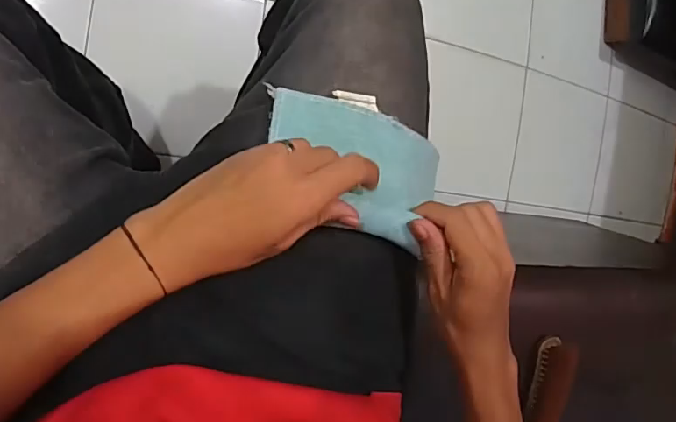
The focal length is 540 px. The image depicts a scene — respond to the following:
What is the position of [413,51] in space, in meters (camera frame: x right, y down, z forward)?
(0.068, -0.137, 0.453)

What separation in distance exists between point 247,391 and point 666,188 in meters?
1.605

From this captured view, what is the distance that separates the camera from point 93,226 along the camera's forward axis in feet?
1.102

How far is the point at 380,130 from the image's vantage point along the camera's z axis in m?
0.385

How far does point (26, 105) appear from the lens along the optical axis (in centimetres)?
34.2

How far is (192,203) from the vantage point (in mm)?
300

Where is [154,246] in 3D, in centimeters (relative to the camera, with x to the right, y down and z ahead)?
(-10.1, 2.0, 28.7)

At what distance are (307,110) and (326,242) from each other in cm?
9.7

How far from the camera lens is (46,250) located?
0.310m

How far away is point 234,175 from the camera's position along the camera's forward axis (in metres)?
0.307

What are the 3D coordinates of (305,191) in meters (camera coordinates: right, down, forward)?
(-0.019, -0.011, 0.308)

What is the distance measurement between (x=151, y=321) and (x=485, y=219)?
242 millimetres

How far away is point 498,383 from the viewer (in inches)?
14.59

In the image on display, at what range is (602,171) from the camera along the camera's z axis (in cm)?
132.4

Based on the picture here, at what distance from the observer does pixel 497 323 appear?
0.365 m
